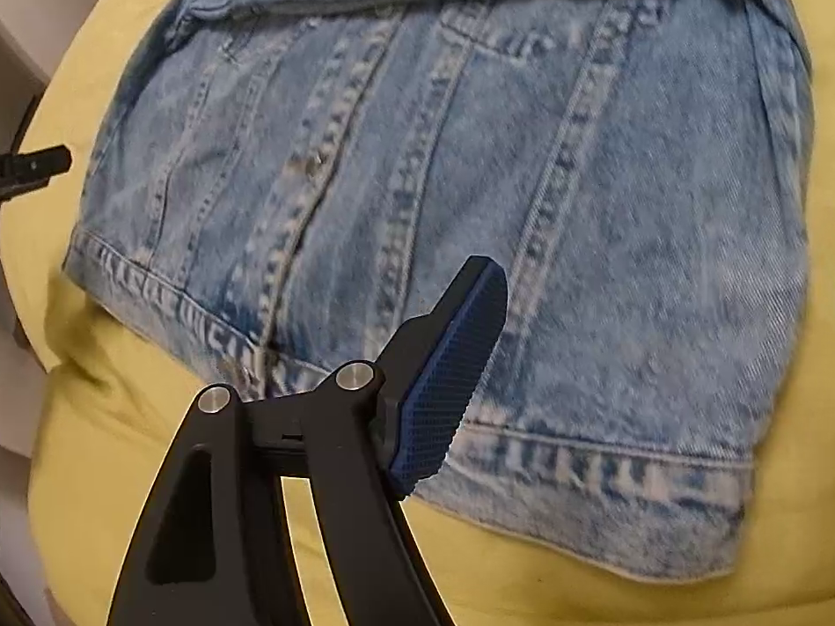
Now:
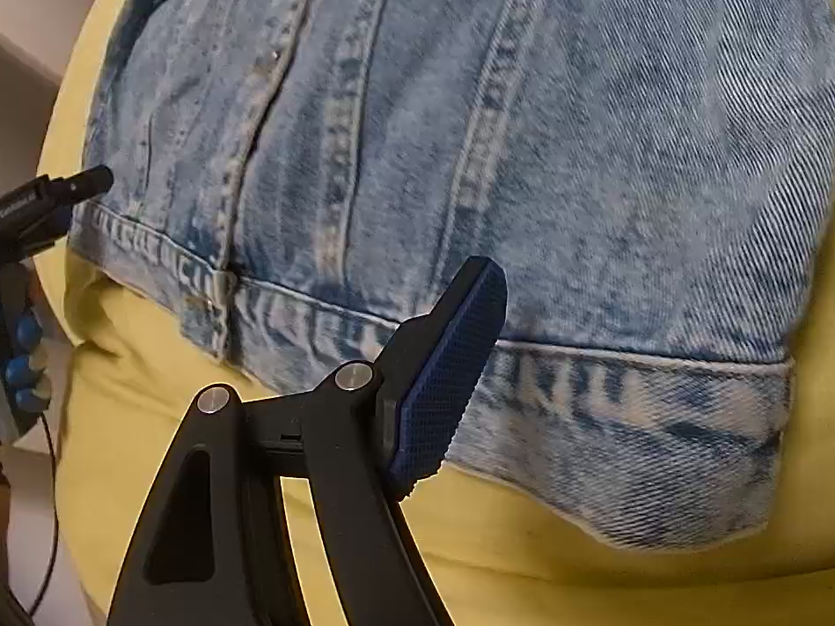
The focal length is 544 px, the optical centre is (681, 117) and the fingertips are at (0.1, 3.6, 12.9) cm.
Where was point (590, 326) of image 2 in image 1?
[616, 432]
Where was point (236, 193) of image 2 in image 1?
[281, 282]
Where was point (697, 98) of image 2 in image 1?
[697, 274]
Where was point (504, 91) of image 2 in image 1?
[545, 246]
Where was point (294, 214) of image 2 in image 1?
[341, 311]
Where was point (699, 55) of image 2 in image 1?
[701, 241]
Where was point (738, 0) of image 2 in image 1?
[735, 206]
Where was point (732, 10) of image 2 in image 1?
[729, 213]
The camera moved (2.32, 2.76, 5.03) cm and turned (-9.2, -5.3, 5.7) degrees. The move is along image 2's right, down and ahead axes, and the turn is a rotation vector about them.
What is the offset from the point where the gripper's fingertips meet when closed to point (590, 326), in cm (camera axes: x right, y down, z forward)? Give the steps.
In image 1: (616, 432)
Lens distortion: large, but it has little effect on this depth
Without the rotation = (616, 432) rotated by (9.2, 5.3, -5.7) degrees = (695, 326)
Shift in x = 695 - 590 = 105 px
Pixels from centre = 695 - 681 = 14 px
Depth = (focal length * move right - pixels from centre * move ahead) / shift = (544 * 2.32 - 14 * 5.03) / 105 = (1262.08 - 70.42) / 105 = 1191.66 / 105 = 11.3 cm
Right of the camera ~ -2.0 cm
Down from the camera ~ 4.6 cm
From the fingertips = (right, down, depth) - fingertips = (-2.0, 4.6, 11.3) - (0.1, 3.6, 12.9) = (-2.1, 1.0, -1.6) cm
If I closed now, would that point be between the fingertips? maybe
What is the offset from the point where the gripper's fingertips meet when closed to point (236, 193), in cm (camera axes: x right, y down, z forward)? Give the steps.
In image 1: (281, 282)
Lens distortion: too large to triangulate
Depth by eye ~ 15.9 cm
Right of the camera ~ -17.5 cm
Down from the camera ~ 3.0 cm
From the fingertips = (right, down, depth) - fingertips = (-17.5, 3.0, 15.9) - (0.1, 3.6, 12.9) = (-17.6, -0.6, 3.0) cm
If I closed now, would that point be between the fingertips? no
